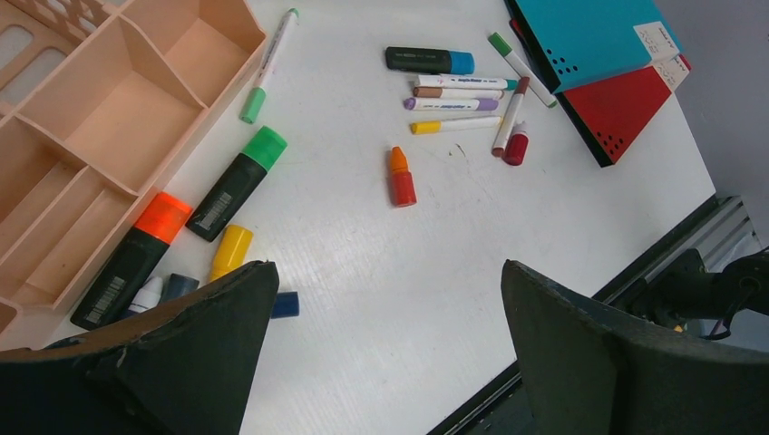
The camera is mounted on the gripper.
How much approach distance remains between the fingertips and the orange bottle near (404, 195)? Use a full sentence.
The axial distance from the jaws to the orange bottle near (404, 195) is 17.9 centimetres.

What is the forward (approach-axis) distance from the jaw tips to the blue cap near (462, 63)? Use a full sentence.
Depth-wise, along the approach, the blue cap near (462, 63) lies in front of the fingers by 33.7 centimetres.

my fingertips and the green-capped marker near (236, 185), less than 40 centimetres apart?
yes

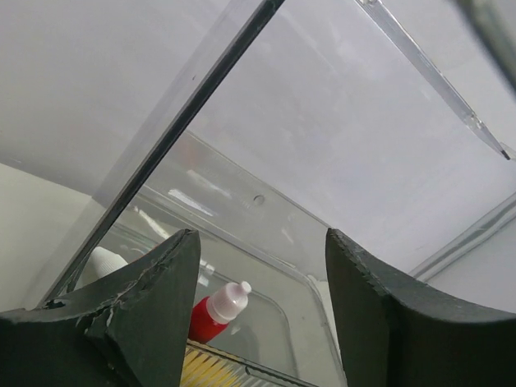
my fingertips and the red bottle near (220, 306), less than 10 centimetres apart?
yes

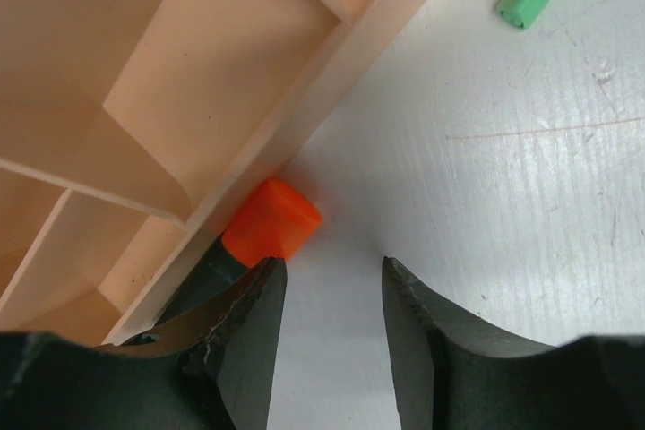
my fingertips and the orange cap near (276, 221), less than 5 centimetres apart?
yes

